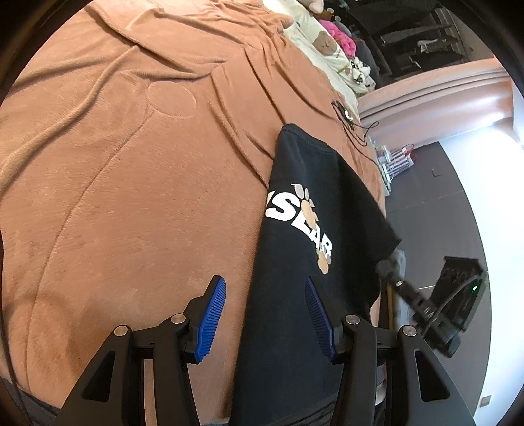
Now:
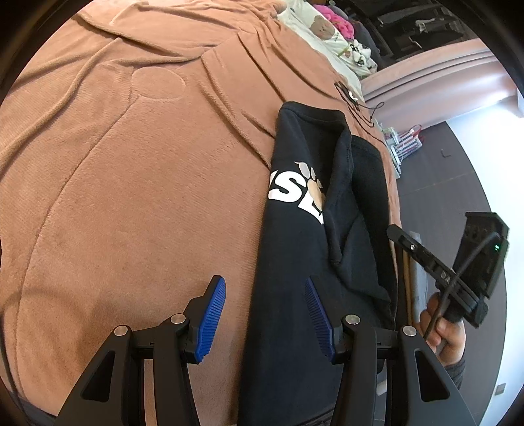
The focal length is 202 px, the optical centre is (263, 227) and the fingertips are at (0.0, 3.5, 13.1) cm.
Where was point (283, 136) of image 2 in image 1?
[282, 157]
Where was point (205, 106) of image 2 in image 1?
[213, 125]
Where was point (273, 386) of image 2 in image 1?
[263, 386]
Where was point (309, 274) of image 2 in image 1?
[307, 277]
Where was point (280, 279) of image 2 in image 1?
[273, 288]
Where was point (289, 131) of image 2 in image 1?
[287, 153]
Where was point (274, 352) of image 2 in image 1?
[265, 354]
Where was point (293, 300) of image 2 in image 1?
[283, 307]
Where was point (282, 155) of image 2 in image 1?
[280, 176]
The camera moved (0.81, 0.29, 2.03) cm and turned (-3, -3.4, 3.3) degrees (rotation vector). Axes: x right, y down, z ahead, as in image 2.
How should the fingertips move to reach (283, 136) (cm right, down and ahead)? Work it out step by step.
In image 1: (282, 157)
Lens distortion: small
With the camera's turn undone = (282, 157) rotated by (3, 3.4, -3.3) degrees = (290, 143)
Disparity in x = 290 - 283 = 7 px, too small to triangulate
Depth by eye ≈ 20.5 cm
Right of the camera ≈ 2.2 cm
Down from the camera ≈ -9.9 cm
Offset = (right, down, depth) - fingertips = (2.2, -9.9, 20.5) - (0.0, 3.5, 13.1) = (2.2, -13.4, 7.4) cm
Between the fingers? no
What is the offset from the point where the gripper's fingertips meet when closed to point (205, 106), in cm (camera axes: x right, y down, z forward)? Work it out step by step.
In image 1: (213, 125)
Lens distortion: too large to triangulate
Depth by eye ≈ 16.0 cm
Right of the camera ≈ -5.5 cm
Down from the camera ≈ -11.4 cm
Offset = (right, down, depth) - fingertips = (-5.5, -11.4, 16.0) - (0.0, 3.5, 13.1) = (-5.5, -14.9, 2.9) cm
Between the fingers? no
